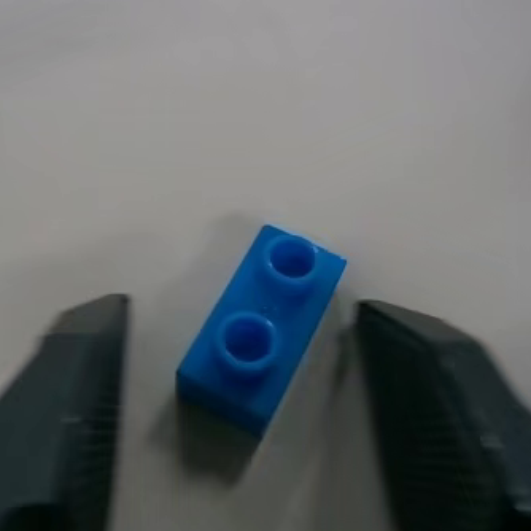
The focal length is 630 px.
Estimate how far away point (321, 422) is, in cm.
9.6
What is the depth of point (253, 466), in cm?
9.3
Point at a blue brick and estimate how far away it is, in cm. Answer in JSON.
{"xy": [237, 369], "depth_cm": 8.8}
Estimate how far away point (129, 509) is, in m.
0.089
